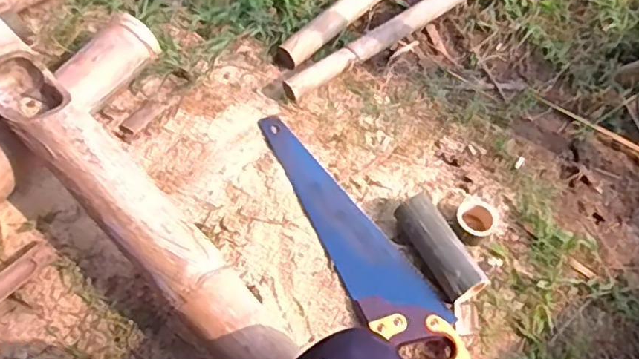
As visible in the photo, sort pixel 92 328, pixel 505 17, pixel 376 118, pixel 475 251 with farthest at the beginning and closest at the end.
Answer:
pixel 505 17
pixel 376 118
pixel 475 251
pixel 92 328

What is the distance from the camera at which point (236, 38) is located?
1.11 m

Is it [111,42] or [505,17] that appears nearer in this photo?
[111,42]

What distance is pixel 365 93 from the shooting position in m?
1.08

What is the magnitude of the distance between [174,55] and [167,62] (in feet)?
0.07

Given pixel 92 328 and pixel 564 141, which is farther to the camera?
pixel 564 141

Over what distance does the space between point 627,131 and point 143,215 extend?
85.0cm

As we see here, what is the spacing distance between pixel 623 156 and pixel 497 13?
0.36 m

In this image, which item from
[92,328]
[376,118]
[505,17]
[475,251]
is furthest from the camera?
[505,17]

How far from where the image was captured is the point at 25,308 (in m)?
0.83

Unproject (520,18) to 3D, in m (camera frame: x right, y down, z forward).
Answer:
(0.397, -0.317, 1.177)

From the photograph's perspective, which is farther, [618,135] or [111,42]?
[618,135]

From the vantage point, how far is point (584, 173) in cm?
103.0

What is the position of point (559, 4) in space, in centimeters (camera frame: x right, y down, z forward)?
(47.5, -34.7, 118.0)

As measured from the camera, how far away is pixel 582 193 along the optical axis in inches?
40.11

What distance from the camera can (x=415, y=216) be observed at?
2.918 ft

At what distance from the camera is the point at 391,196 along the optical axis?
3.216 ft

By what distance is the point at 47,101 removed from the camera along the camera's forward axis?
0.85 m

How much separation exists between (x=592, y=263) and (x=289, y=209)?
1.587 feet

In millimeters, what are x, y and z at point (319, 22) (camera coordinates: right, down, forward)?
(1, -293, 1111)

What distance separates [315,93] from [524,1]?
477 mm

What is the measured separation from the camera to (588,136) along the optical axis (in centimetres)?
107.3

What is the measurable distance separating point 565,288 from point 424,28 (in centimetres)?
55.3
